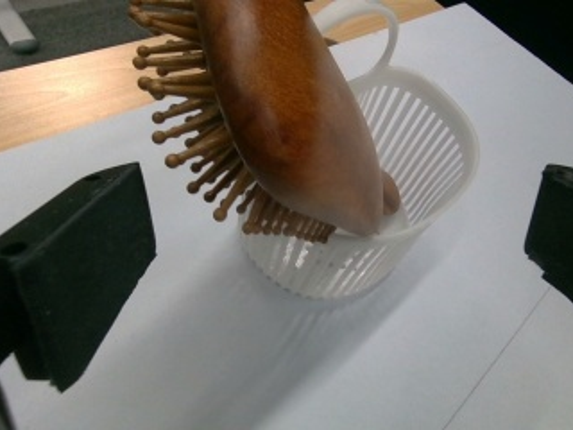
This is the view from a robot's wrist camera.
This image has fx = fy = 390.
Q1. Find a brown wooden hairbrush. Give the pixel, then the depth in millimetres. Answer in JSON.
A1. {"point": [294, 115], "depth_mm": 74}

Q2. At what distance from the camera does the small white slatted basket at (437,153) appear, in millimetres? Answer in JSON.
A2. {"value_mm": 241}

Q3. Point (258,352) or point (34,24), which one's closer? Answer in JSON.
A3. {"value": "point (258,352)"}

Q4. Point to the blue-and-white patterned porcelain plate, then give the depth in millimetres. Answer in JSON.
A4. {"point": null, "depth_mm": null}

